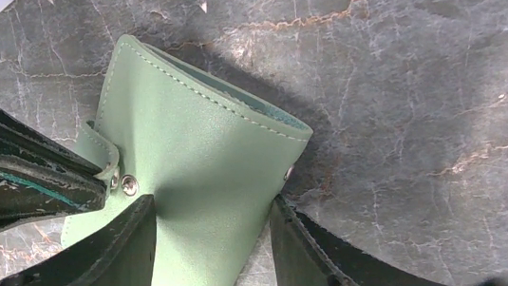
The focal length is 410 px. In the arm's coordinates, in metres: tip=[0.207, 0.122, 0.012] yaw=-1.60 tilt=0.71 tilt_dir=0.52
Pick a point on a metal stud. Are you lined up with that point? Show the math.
Metal stud: pixel (129, 182)
Spot straight below the gripper: (213, 202)
Gap right in the picture: about -0.031 m
Gap up in the picture: about 0.005 m
Picture right, in the arm's axes = (cos(yaw), sin(yaw)) = (cos(-1.60), sin(-1.60)) = (-0.029, -1.000)
Picture up, in the arm's axes = (-sin(yaw), cos(yaw)) = (1.000, -0.029)
Move = gap right * picture right + gap up * picture up = -0.031 * (-0.029, -1.000) + 0.005 * (1.000, -0.029) = (0.006, 0.031) m
New position = tip + move = (0.207, 0.122) + (0.006, 0.031) = (0.213, 0.153) m
Length of the move = sqrt(0.006^2 + 0.031^2) = 0.032 m
Lined up (within 0.02 m)? 0.032 >= 0.02, so no
